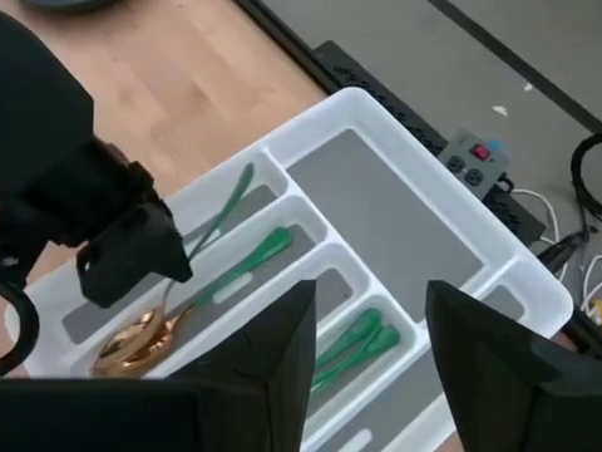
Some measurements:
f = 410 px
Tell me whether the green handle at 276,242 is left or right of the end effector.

left

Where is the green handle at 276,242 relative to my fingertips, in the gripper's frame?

6.6 centimeters left, then 9.8 centimeters down, then 27.2 centimeters forward

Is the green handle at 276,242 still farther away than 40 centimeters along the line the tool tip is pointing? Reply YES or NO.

NO

